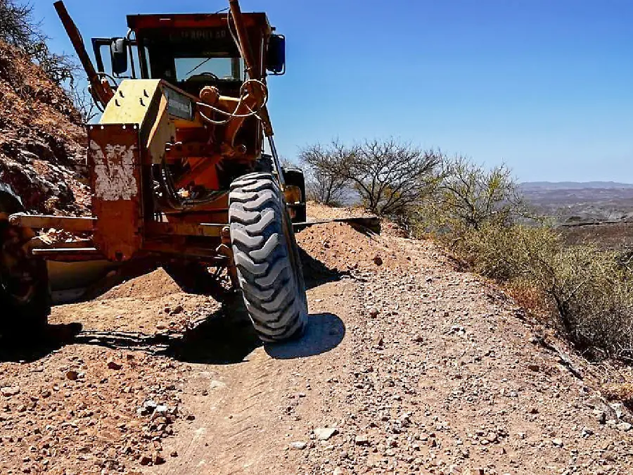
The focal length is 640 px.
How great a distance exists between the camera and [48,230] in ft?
25.2

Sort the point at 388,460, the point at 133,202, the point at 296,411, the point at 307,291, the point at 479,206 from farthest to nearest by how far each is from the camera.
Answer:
1. the point at 479,206
2. the point at 307,291
3. the point at 133,202
4. the point at 296,411
5. the point at 388,460

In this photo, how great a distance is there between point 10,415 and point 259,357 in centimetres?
166

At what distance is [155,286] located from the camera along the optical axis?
23.4ft

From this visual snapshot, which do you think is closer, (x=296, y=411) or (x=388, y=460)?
(x=388, y=460)

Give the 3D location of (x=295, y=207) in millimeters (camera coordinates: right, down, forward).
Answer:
(-279, -405, 8638)

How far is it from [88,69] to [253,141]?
5.87ft

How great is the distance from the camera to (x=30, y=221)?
4.79 m

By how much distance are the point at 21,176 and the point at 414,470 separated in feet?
21.6

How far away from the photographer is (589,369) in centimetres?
514

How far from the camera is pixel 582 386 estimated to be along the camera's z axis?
410 centimetres

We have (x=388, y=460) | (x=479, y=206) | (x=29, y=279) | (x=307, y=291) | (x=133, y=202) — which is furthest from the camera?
(x=479, y=206)

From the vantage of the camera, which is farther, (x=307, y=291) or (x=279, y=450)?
(x=307, y=291)

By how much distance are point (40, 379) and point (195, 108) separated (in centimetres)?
265

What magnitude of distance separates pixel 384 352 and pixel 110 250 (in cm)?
201

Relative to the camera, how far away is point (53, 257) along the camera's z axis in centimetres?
493

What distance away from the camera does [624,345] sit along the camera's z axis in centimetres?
726

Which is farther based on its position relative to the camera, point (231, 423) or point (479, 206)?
point (479, 206)

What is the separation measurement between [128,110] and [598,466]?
361 centimetres

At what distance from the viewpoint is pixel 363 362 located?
4.15 metres

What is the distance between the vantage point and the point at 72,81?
1322 centimetres

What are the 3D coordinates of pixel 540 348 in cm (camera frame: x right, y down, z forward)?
(162, 80, 468)

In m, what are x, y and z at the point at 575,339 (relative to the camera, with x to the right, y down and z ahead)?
(2.88, 1.14, 7.21)
